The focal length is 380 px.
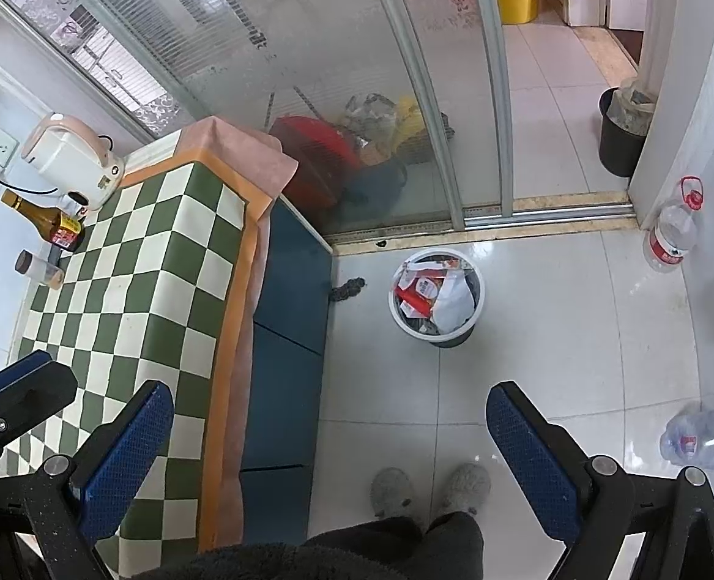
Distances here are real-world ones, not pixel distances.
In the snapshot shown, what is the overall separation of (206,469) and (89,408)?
9.50 inches

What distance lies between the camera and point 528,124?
4.368 ft

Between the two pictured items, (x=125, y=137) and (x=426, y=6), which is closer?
(x=426, y=6)

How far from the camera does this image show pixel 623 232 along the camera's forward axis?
106.5 centimetres

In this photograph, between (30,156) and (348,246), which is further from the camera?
(348,246)

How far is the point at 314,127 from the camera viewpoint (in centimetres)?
89.1

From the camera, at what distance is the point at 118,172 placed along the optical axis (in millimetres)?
733

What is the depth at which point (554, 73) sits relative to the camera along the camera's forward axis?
138.0 cm

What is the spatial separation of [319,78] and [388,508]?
1120mm

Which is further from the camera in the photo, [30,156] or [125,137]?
[125,137]

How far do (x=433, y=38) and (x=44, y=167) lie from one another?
0.870m

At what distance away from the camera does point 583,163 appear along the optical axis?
1.200 meters

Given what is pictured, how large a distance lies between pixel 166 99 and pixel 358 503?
4.127 ft

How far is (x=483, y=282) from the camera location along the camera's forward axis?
921 mm

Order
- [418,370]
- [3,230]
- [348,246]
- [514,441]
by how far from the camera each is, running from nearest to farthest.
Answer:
[514,441]
[3,230]
[418,370]
[348,246]

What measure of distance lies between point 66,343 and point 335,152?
2.675 feet

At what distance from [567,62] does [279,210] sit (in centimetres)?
157.4

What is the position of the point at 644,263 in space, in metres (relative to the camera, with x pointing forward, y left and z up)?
(1.003, -0.973, 0.075)

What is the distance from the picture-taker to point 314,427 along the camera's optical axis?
109.4 cm

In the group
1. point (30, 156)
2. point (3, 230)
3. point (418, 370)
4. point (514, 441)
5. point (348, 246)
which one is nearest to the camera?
point (514, 441)

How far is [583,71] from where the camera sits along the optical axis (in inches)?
52.38

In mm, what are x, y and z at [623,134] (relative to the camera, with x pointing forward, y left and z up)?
(930, -881, 488)

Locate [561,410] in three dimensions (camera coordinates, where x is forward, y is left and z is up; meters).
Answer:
(0.958, -0.606, -0.354)
